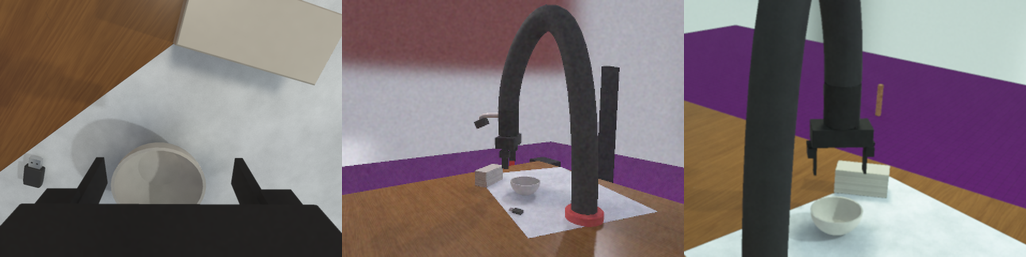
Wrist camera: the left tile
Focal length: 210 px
1. distance camera the plug located at [34, 172]
1: 22.0 cm
2: 103.6 cm
3: 47.7 cm
1: 22.0 cm
2. How far apart, point to point, are the block located at [262, 34] and the bowl located at [158, 177]?
1: 16.8 cm
2: 11.6 cm
1: 16.8 cm
3. I need to know: is the spot at pixel [230, 31] nearer the camera than the spot at pixel [94, 110] is?
1: No
2: Yes
2: Yes
